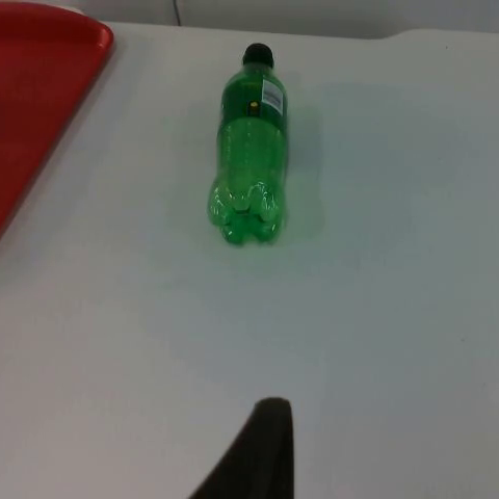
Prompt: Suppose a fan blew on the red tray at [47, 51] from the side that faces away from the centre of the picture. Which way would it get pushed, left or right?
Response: right

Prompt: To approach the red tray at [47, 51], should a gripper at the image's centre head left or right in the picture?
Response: left

